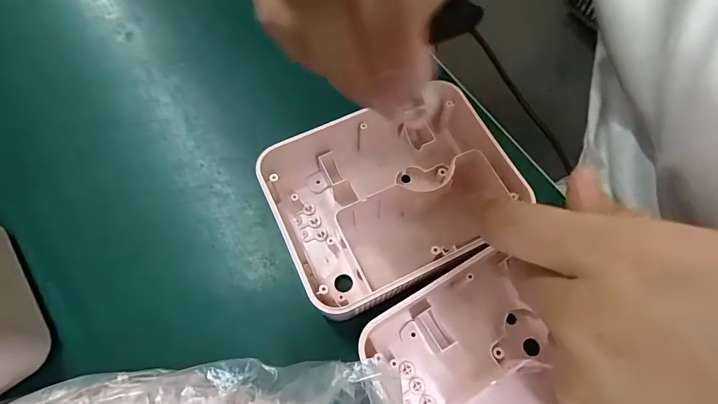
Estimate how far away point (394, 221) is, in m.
0.207
